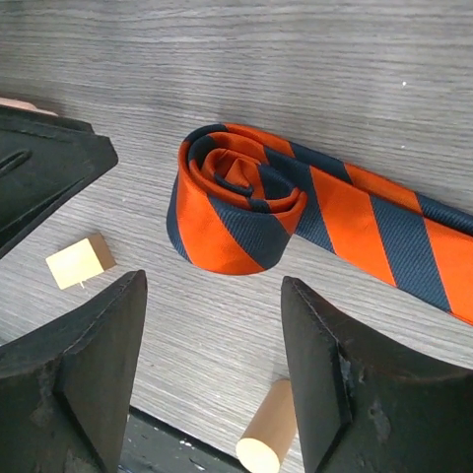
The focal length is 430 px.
Someone told to hand over the left one of the orange-and-navy diagonally striped fabric necktie and the wooden block at pixel 85,260, as seen in this photo, gives the orange-and-navy diagonally striped fabric necktie. Was that wrong?
yes
If a cloth is pulled across the picture starting from the left edge, which gets covered first: the wooden block at pixel 85,260 or the orange-and-navy diagonally striped fabric necktie?
the wooden block
Assuming they are the same real size, which would fill more of this camera's frame, the wooden block at pixel 85,260 or the orange-and-navy diagonally striped fabric necktie?
the orange-and-navy diagonally striped fabric necktie
Assuming identical actual sizes, which would cover more pixels: the orange-and-navy diagonally striped fabric necktie or the wooden block at pixel 85,260?
the orange-and-navy diagonally striped fabric necktie
